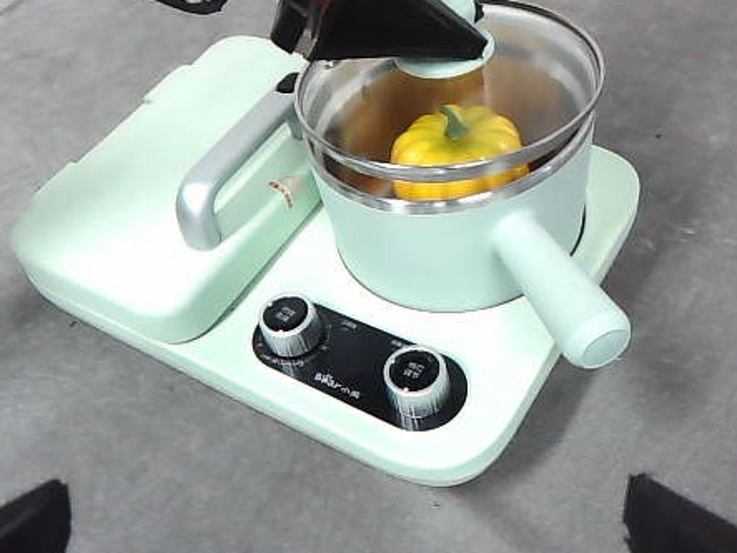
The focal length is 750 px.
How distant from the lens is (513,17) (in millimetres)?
436

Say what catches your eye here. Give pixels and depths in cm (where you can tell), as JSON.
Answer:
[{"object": "grey cloth", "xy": [732, 410], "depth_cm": 42.2}, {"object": "small steamer", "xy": [440, 259], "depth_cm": 39.5}, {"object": "pumpkin", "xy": [456, 152]}, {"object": "lid", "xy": [534, 50], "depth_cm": 42.8}]

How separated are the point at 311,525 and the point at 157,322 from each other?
147mm

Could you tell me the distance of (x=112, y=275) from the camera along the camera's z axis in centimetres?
44.9

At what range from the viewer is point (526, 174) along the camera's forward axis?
37.6 cm

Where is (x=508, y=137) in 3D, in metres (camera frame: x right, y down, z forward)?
(0.080, -0.080, 0.442)

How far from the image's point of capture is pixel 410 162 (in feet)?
1.465

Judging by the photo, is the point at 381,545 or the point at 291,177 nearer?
the point at 381,545

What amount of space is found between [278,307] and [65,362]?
0.198m

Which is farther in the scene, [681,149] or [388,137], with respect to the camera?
[681,149]

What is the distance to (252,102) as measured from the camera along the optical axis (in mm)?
538

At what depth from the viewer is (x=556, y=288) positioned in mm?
347

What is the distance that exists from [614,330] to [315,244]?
0.214 metres

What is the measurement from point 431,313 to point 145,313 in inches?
6.53

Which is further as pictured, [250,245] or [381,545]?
[250,245]

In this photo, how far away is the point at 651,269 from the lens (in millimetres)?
497

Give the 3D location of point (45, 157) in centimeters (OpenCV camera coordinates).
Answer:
(-29.9, -11.0, 69.8)

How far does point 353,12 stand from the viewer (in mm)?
373
